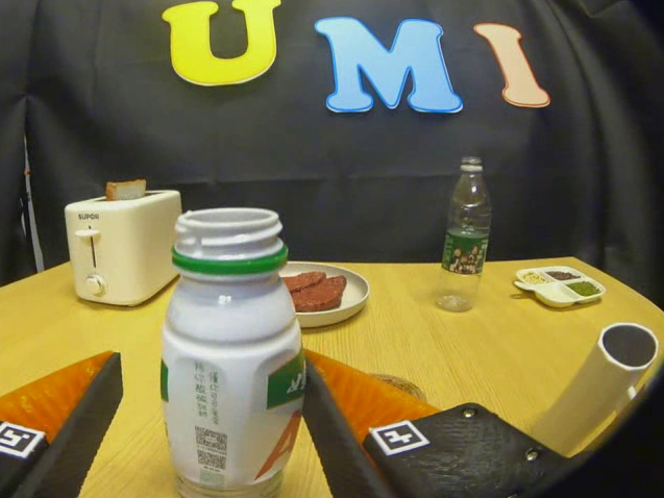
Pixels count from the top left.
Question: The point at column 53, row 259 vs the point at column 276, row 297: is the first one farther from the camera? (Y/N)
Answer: Y

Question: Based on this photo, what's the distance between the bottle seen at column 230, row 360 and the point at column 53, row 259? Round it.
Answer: around 37 inches

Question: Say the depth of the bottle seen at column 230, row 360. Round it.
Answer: around 4 inches

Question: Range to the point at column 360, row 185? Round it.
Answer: around 31 inches

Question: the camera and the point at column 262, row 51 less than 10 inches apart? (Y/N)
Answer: N

